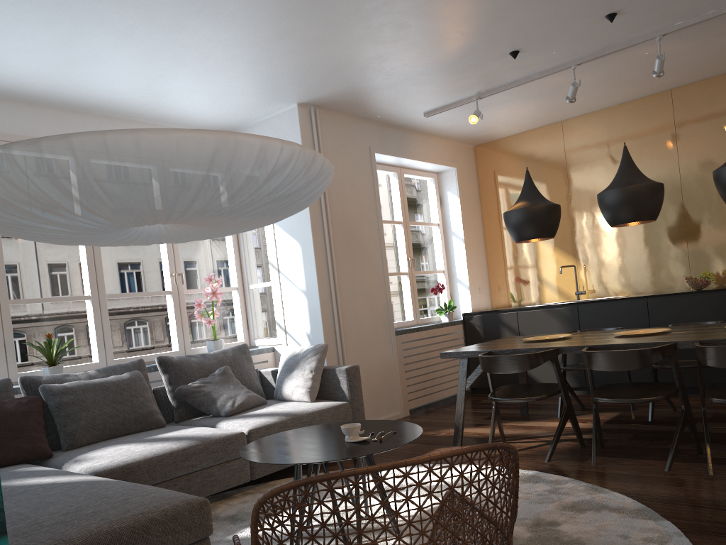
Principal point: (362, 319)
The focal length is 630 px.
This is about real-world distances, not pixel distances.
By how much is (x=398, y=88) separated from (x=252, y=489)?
3.29 m

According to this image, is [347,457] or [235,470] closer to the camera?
[347,457]

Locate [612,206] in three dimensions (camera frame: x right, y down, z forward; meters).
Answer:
(1.61, -0.73, 4.05)

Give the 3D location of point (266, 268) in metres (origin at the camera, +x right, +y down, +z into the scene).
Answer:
(-8.99, -4.74, 58.21)

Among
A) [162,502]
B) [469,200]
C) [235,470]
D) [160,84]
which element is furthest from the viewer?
[469,200]

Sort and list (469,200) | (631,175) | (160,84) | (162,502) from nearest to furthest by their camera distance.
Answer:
(162,502) < (631,175) < (160,84) < (469,200)

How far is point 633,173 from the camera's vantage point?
405 centimetres

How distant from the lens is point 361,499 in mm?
3456

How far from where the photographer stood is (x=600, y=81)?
545 cm

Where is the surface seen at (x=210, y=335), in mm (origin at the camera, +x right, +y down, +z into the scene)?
(-12770, 1309, 52646)

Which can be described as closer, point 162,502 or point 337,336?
point 162,502

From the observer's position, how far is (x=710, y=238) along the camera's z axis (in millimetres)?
5808

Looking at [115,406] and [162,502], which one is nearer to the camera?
[162,502]

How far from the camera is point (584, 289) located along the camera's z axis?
6612 millimetres

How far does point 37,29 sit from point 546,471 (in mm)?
3786

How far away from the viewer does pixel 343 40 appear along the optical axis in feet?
13.3

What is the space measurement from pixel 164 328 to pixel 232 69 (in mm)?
49809

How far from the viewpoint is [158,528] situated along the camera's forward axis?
223cm

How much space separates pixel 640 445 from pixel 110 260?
2052 inches

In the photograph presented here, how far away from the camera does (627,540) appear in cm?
252

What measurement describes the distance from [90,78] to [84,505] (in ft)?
10.0

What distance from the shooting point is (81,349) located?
163 feet

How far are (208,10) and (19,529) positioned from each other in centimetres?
278
